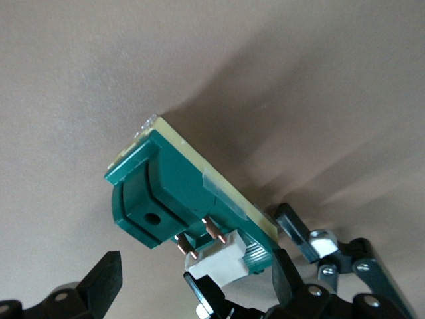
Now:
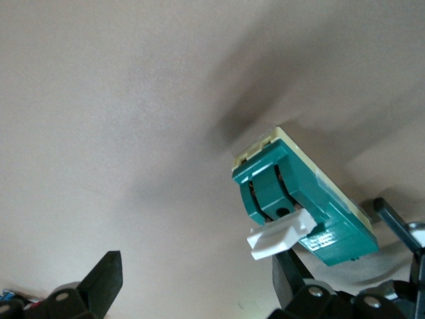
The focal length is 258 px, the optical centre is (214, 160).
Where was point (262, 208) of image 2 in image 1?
[128, 214]
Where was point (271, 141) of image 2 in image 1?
[146, 133]
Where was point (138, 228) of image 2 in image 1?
[23, 241]
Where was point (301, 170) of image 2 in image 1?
[176, 167]
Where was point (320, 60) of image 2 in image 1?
[193, 34]
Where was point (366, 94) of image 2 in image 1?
[252, 78]
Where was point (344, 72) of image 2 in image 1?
[224, 50]
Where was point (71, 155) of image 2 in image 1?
out of view
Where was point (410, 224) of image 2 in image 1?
[312, 233]
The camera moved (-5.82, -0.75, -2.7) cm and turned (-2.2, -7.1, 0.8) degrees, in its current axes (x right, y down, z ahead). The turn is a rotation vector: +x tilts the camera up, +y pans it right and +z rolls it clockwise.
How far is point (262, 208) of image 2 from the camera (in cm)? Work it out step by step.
Same point in image 1: (128, 214)
Lens distortion: small
Corrected for the turn = (128, 214) rotated by (2.2, 7.1, -0.8) degrees = (163, 203)
Disparity in x = 163 - 262 = -99 px
Pixels from centre = 163 - 214 = -51 px
Depth = (focal length * move right - pixels from centre * move ahead) / disparity = (258 * (-5.82) - (-51) * (-2.7)) / (-99) = (-1501.56 - 137.7) / (-99) = -1639.26 / (-99) = 16.6 cm
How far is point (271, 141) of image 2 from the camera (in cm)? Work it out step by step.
Same point in image 1: (146, 133)
Lens distortion: small
Corrected for the turn = (146, 133) rotated by (2.2, 7.1, -0.8) degrees = (179, 124)
Disparity in x = 179 - 271 = -92 px
Pixels from centre = 179 - 214 = -35 px
Depth = (focal length * move right - pixels from centre * move ahead) / disparity = (258 * (-5.82) - (-35) * (-2.7)) / (-92) = (-1501.56 - 94.5) / (-92) = -1596.06 / (-92) = 17.3 cm
